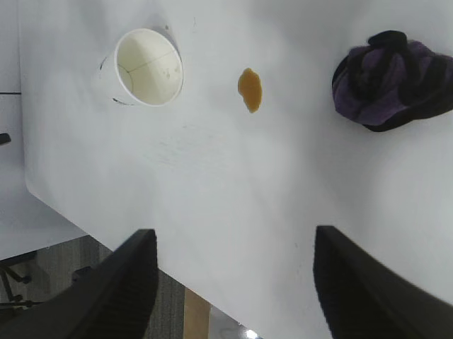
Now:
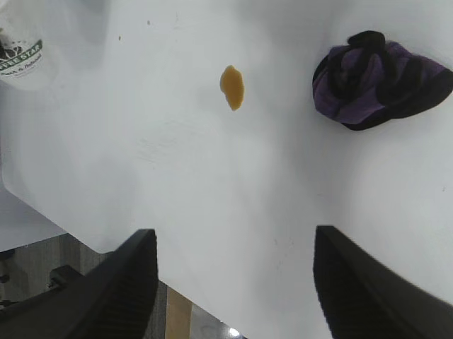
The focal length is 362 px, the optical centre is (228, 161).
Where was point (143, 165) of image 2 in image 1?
[161, 168]
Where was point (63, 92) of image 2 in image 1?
[83, 97]
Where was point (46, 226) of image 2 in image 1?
[68, 228]
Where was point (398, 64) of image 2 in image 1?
[421, 64]
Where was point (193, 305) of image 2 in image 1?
[212, 307]
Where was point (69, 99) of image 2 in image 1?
[89, 104]
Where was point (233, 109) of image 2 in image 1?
[251, 111]
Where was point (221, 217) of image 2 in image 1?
[239, 220]
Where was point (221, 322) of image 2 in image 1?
[240, 324]
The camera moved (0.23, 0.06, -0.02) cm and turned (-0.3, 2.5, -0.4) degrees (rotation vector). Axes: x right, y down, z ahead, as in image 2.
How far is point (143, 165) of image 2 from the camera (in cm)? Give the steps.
Same point in image 1: (161, 168)
Lens distortion: small
Without the rotation = (161, 168) rotated by (0.3, -2.5, 0.4) degrees = (144, 166)
Shift in x = 144 - 143 = 1 px, too small to triangulate
Estimated depth ≈ 46.4 cm
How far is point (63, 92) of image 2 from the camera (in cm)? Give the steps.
Same point in image 1: (83, 97)
Lens distortion: small
Without the rotation = (83, 97) rotated by (0.3, -2.5, 0.4) degrees = (65, 93)
Shift in x = 65 - 63 = 2 px, too small to triangulate
Estimated depth ≈ 56.0 cm
